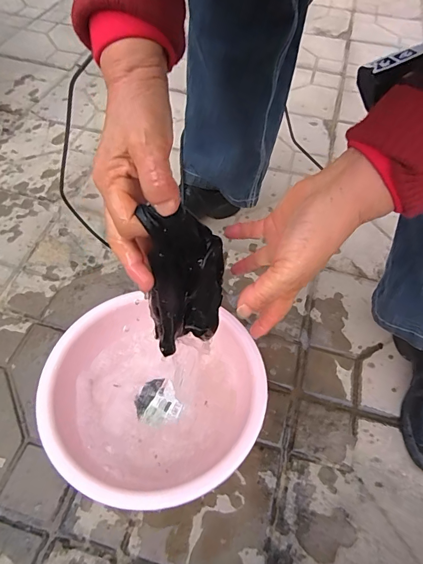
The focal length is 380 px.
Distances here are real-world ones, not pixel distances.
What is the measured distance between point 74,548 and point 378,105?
0.544m

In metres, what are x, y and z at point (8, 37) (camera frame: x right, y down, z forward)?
(-0.648, -0.780, 1.230)

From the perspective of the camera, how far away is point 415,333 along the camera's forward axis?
0.528 m

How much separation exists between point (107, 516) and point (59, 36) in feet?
4.447

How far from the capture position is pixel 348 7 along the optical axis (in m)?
1.511

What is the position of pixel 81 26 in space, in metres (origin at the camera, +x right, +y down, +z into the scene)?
(-0.092, -0.181, 0.273)

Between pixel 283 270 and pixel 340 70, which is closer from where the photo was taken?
pixel 283 270

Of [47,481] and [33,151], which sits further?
[33,151]

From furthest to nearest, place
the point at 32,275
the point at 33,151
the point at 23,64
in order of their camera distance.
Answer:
the point at 23,64, the point at 33,151, the point at 32,275

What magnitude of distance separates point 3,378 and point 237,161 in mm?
484

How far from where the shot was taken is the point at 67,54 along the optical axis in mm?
1162

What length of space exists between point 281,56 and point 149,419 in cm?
52.7

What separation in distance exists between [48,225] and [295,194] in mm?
606

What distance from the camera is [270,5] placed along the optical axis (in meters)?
0.446

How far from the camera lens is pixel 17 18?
1.296m

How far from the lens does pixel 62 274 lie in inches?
27.00

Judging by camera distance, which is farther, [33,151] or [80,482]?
[33,151]

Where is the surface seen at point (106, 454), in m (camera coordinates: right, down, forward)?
(-0.133, 0.220, 0.489)

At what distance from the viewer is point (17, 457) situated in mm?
506

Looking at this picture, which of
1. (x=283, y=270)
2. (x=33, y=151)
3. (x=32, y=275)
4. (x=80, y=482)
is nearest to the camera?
(x=283, y=270)

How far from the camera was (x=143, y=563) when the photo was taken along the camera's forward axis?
0.445m

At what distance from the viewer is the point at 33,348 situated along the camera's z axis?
1.971ft

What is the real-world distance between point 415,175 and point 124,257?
20.2cm
